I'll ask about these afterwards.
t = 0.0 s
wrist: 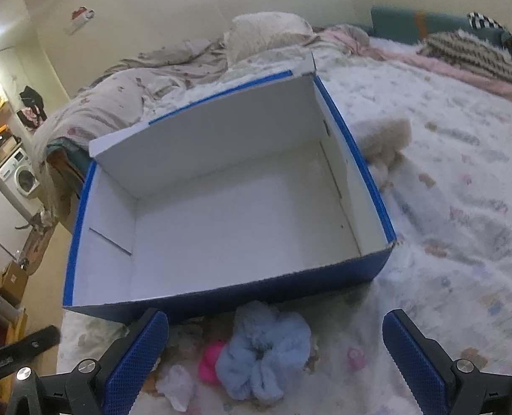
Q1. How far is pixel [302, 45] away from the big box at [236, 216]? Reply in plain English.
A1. It comes to 101.6 centimetres.

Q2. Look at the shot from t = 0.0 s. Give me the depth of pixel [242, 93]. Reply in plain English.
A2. Estimated at 29.9 centimetres.

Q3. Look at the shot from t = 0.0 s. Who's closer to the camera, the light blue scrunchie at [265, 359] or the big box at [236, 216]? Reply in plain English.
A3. That's the light blue scrunchie.

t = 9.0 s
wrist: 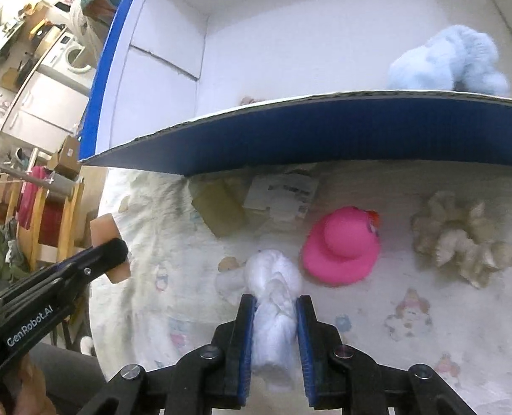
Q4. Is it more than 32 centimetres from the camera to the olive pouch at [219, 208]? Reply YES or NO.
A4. NO

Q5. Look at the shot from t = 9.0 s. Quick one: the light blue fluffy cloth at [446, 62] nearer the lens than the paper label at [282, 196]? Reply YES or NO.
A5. YES

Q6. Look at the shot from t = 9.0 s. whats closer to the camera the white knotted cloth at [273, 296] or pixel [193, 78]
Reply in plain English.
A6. The closer one is the white knotted cloth at [273, 296].

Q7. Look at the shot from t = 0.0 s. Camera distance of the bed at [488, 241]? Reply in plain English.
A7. 21.6 centimetres or so.

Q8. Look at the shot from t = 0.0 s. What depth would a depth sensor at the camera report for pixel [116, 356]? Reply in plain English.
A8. It's roughly 6.8 centimetres from the lens.

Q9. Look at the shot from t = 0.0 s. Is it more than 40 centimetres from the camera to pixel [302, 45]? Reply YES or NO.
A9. YES

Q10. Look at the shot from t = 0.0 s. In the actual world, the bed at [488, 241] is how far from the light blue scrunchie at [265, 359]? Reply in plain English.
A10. It's about 28.9 centimetres.

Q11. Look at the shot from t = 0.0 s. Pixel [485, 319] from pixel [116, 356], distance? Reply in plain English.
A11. Approximately 30.0 centimetres.

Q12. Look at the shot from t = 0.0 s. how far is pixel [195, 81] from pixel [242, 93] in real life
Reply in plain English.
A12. About 107.6 centimetres, straight-line.

